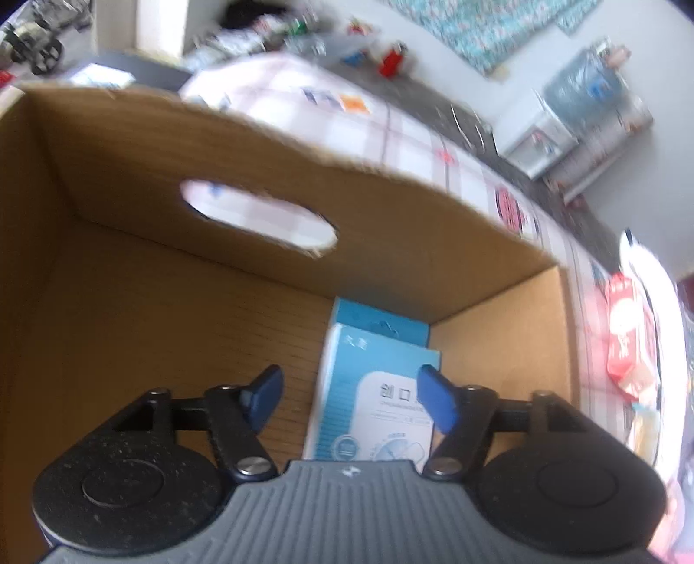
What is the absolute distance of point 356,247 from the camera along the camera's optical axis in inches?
6.13

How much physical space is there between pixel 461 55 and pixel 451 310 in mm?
1523

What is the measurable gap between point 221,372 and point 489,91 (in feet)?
5.518

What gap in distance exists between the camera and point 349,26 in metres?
1.111

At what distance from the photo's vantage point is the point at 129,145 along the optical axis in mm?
105

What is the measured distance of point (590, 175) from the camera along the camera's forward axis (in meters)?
1.287

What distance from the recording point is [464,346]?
0.185 m

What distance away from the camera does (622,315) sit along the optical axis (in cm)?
33.1

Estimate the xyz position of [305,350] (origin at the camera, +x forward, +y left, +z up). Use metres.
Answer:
(0.194, 0.027, -0.030)

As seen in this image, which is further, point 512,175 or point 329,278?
point 512,175

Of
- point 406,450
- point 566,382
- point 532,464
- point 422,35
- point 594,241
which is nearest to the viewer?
point 532,464

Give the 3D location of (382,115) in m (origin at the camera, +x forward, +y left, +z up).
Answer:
(0.336, -0.037, 0.214)

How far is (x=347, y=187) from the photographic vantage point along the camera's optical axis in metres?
0.122

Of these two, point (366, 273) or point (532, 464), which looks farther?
point (366, 273)

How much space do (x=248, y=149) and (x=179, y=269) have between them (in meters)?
0.103

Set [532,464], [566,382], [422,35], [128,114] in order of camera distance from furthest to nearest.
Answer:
[422,35], [566,382], [128,114], [532,464]

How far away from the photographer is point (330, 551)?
0.039 m

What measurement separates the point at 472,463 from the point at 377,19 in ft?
5.443

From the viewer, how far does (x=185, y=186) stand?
132mm

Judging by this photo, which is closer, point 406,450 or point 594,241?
point 406,450

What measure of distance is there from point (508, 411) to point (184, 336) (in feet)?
0.542

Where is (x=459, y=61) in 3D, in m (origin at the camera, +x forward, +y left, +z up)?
(1.163, -0.512, 1.112)

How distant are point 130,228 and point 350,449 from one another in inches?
7.12
